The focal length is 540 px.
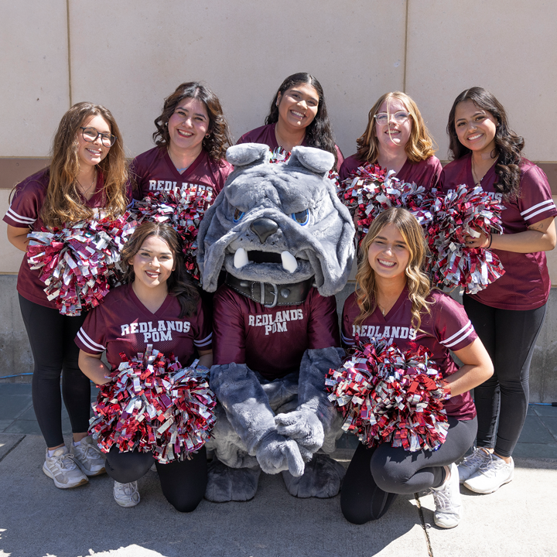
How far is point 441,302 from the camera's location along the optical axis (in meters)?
2.74

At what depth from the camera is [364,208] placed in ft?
9.88

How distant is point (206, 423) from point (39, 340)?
1.17 meters

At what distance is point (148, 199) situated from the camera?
10.3 ft

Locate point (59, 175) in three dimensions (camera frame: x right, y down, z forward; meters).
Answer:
(-1.20, -0.56, 2.95)

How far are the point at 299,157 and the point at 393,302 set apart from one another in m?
0.91

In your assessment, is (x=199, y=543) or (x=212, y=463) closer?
(x=199, y=543)

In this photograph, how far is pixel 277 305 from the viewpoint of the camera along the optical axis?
2.86 meters

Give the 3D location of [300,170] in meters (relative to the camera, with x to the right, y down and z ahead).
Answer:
(0.12, -0.57, 2.84)

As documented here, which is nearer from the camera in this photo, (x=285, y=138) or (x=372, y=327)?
(x=372, y=327)

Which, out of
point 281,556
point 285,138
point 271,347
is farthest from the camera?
point 285,138

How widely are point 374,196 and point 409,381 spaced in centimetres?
104

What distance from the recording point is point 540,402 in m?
4.38

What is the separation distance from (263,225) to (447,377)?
1227 millimetres

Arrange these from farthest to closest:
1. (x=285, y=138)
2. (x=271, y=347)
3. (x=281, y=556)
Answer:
(x=285, y=138), (x=271, y=347), (x=281, y=556)

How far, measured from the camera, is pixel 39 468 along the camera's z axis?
325cm

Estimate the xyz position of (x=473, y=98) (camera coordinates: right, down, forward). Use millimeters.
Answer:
(1085, -999, 2979)

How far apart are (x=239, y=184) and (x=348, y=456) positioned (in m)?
1.85

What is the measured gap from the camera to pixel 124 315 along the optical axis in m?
2.86

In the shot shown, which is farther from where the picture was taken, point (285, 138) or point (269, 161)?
point (285, 138)

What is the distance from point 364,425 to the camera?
2.67 meters

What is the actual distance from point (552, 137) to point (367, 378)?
2.82 meters

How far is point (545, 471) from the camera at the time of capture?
325 cm
